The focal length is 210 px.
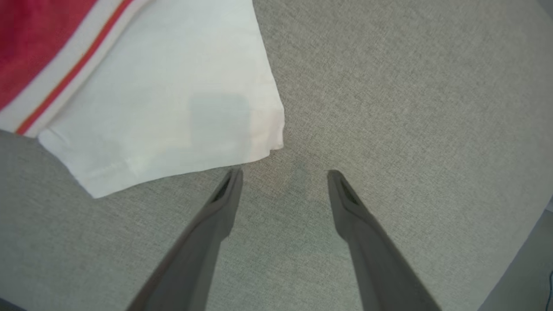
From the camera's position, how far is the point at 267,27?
0.130 metres

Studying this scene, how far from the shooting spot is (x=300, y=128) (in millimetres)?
144

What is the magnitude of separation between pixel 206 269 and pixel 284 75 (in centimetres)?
11.6

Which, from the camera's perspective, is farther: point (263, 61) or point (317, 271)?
point (317, 271)

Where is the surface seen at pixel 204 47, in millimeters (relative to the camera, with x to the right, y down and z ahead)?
(-42, -65, 125)

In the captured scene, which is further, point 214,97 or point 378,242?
point 214,97

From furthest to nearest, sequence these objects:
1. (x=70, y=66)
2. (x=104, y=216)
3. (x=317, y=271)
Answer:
(x=317, y=271) > (x=104, y=216) > (x=70, y=66)

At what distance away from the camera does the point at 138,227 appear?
14.2 centimetres

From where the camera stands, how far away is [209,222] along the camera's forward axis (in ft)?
0.248

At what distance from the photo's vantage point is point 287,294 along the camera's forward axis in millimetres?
169

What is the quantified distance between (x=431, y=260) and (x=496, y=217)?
82 mm

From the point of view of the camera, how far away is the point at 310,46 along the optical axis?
0.137m

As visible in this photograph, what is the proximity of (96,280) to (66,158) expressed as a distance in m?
0.093

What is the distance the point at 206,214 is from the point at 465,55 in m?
0.218

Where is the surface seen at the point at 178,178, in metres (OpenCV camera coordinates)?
(-0.064, 0.015, 0.138)

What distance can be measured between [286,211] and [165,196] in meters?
0.083

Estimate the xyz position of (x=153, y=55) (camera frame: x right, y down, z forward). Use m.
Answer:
(-0.071, -0.058, 0.121)

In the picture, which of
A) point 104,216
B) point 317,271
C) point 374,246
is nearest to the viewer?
point 374,246

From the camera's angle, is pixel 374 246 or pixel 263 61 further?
pixel 263 61

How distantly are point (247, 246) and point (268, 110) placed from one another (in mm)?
99

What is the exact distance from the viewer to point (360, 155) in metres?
0.156

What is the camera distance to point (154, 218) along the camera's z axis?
5.59 inches

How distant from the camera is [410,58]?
0.151 m
